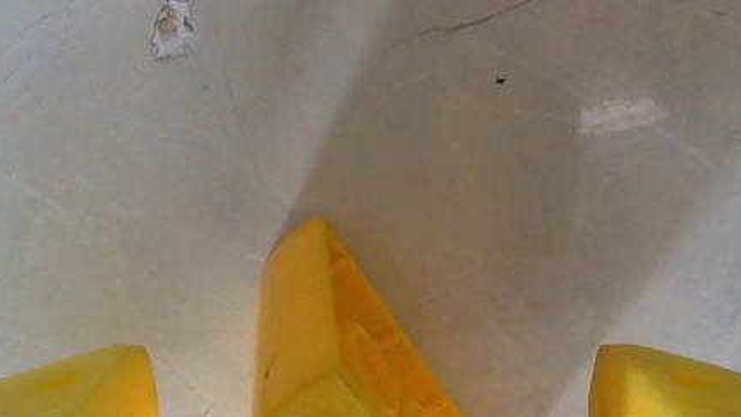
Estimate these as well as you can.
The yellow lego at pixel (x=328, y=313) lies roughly 2 cm from the fingertips.
